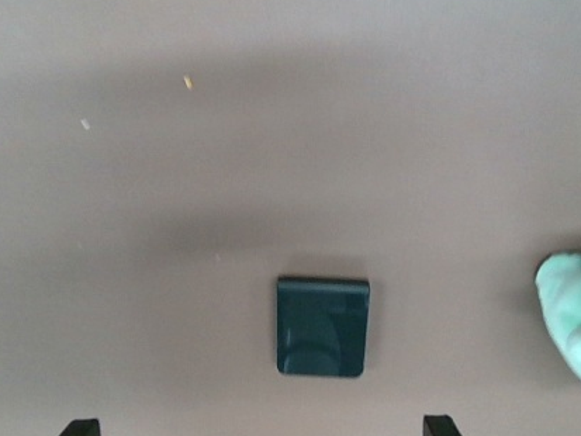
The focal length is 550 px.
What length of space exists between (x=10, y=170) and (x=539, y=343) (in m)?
0.429

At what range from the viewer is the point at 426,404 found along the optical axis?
0.454m

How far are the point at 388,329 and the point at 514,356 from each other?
0.103m

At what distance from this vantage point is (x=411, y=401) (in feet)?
1.491

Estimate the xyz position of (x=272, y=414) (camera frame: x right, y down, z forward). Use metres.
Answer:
(-0.016, 0.171, 0.472)

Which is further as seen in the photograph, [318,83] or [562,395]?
[562,395]

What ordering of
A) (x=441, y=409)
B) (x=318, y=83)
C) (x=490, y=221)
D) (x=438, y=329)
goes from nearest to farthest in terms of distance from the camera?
(x=318, y=83), (x=490, y=221), (x=438, y=329), (x=441, y=409)

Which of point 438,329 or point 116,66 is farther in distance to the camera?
point 438,329

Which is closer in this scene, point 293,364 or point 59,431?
point 293,364

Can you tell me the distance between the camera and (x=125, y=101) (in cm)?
38.3

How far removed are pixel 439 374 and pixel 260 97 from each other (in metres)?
0.264

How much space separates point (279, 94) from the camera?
0.372 m

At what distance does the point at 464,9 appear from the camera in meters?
0.342

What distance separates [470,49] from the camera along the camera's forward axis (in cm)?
35.1

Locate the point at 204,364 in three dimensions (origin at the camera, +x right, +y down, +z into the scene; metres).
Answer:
(-0.072, 0.124, 0.459)

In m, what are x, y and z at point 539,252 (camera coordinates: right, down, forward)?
(0.183, 0.025, 0.396)

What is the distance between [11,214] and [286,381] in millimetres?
257

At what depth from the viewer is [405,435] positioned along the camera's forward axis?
467 millimetres

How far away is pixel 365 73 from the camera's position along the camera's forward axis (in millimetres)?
362

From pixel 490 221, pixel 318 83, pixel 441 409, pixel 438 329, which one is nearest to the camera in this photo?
pixel 318 83

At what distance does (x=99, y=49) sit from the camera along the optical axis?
1.219 feet

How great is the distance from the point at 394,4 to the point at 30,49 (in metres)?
0.247

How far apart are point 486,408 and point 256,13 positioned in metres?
0.360
